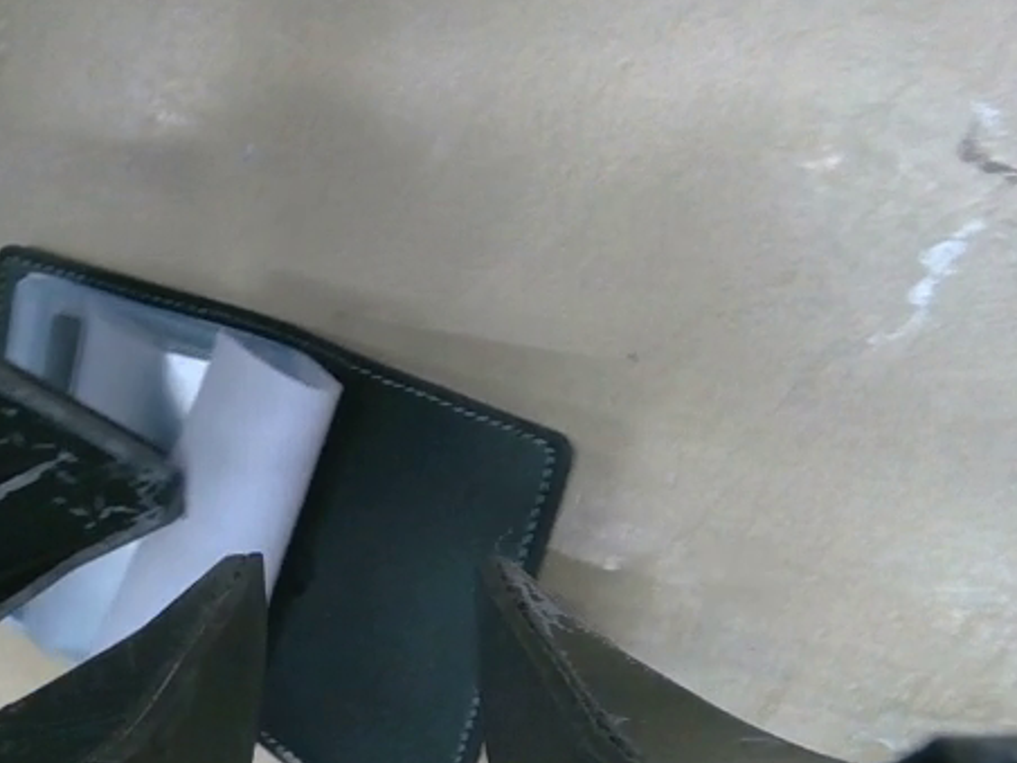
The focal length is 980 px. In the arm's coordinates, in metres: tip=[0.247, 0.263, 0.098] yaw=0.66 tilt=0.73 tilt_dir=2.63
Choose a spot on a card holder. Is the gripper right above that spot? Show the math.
Card holder: at (435, 489)
Going straight down, the gripper lands at: (475, 484)
Error right in the picture: about -0.009 m
Error up in the picture: about -0.002 m
Picture right, in the arm's axes = (cos(yaw), sin(yaw)) = (cos(0.66), sin(0.66)) = (0.790, 0.613)
Picture up, in the arm's axes = (-sin(yaw), cos(yaw)) = (-0.613, 0.790)
Move = error right * picture right + error up * picture up = -0.009 * (0.790, 0.613) + (-0.002) * (-0.613, 0.790) = (-0.006, -0.007) m
Target = tip + move = (0.247, 0.263) + (-0.006, -0.007) = (0.241, 0.256) m
Length of the move = sqrt((-0.006)^2 + (-0.007)^2) = 0.009 m
Lined up (within 0.02 m)? 0.009 < 0.02, so yes
